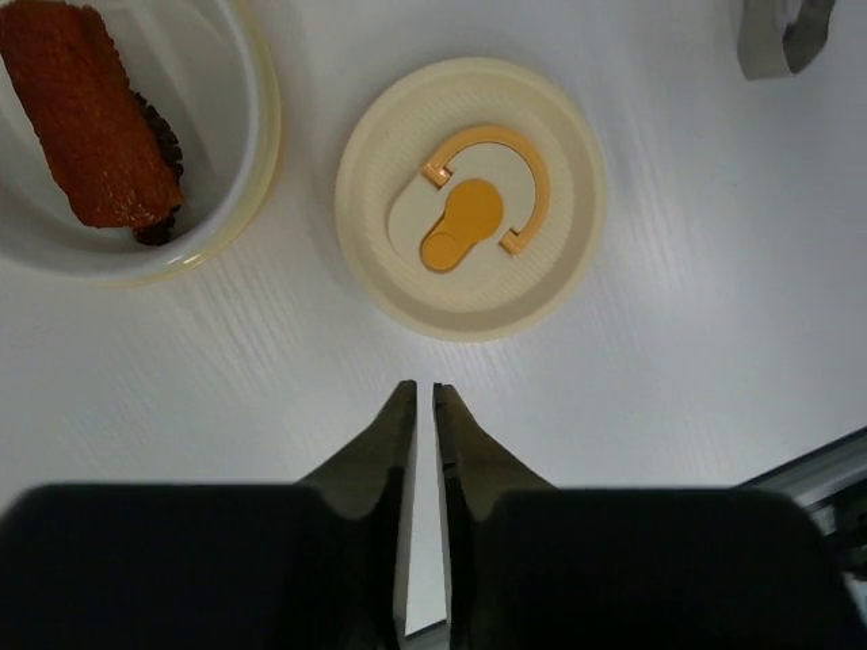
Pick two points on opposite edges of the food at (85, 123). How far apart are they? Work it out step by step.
Real size ≈ 3.4 cm
Edges: (43, 147), (138, 95)
Size in pixels = √((138 - 43)² + (147 - 95)²) = 108 px
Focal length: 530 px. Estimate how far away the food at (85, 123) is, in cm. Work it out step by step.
Distance from the camera = focal length × real size / size in pixels = 530 × 3.4 / 108 = 16.7 cm
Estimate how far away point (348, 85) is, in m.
0.211
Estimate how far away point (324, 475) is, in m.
0.083
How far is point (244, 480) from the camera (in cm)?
25.2
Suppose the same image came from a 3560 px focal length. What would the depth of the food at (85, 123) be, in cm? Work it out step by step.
Distance from the camera = focal length × real size / size in pixels = 3560 × 3.4 / 108 = 112.1 cm
